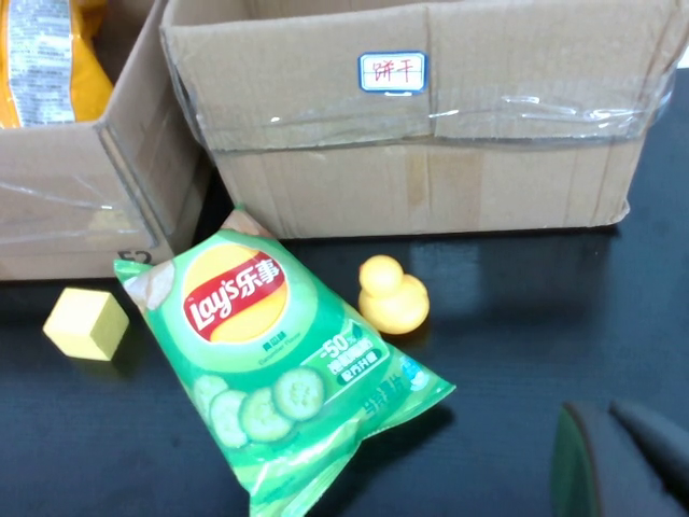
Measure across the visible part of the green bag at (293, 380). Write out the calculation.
Actual size ~ 15.6 cm
Opposite edges: (187, 252), (353, 452)
Apparent size = sqrt((353 - 187)**2 + (452 - 252)**2) = 260 px
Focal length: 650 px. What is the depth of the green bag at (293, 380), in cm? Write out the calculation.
Depth = focal length * actual size / apparent size = 650 * 15.6 / 260 = 39.0 cm
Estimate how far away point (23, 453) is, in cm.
42.4
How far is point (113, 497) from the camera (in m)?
0.398
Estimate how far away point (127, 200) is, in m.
0.431
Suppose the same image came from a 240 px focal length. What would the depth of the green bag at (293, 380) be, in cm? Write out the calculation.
Depth = focal length * actual size / apparent size = 240 * 15.6 / 260 = 14.4 cm
